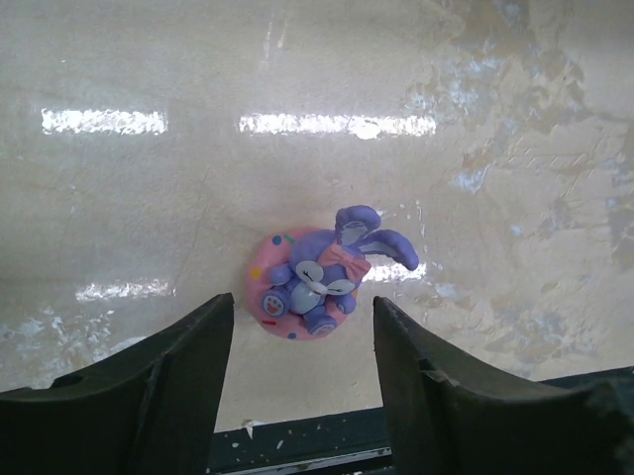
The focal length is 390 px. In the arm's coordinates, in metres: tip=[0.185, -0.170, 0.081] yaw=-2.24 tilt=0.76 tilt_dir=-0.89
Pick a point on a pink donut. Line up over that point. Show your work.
Pink donut: at (273, 252)
Going straight down, the gripper lands at: (288, 283)
Gap right in the image ≈ -0.006 m
Gap up in the image ≈ 0.013 m
Image right, in the arm's axes = (cos(yaw), sin(yaw)) = (cos(-2.24), sin(-2.24)) = (-0.620, -0.784)
Image up, in the arm's axes = (-sin(yaw), cos(yaw)) = (0.784, -0.620)
Move = gap right * image right + gap up * image up = -0.006 * (-0.620, -0.784) + 0.013 * (0.784, -0.620) = (0.014, -0.003) m
Target = tip + move = (0.185, -0.170) + (0.014, -0.003) = (0.199, -0.173) m
Distance to move = sqrt(0.014^2 + (-0.003)^2) = 0.014 m
Already lined up (within 0.02 m)? 0.014 < 0.02, so yes
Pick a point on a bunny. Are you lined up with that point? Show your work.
Bunny: at (327, 266)
Going straight down, the gripper lands at: (288, 283)
Gap right in the image ≈ 0.014 m
Gap up in the image ≈ 0.011 m
Image right, in the arm's axes = (cos(yaw), sin(yaw)) = (cos(-2.24), sin(-2.24)) = (-0.620, -0.784)
Image up, in the arm's axes = (-sin(yaw), cos(yaw)) = (0.784, -0.620)
Move = gap right * image right + gap up * image up = 0.014 * (-0.620, -0.784) + 0.011 * (0.784, -0.620) = (0.000, -0.018) m
Target = tip + move = (0.185, -0.170) + (0.000, -0.018) = (0.185, -0.188) m
Distance to move = sqrt(0.000^2 + (-0.018)^2) = 0.018 m
Lined up (within 0.02 m)? 0.018 < 0.02, so yes
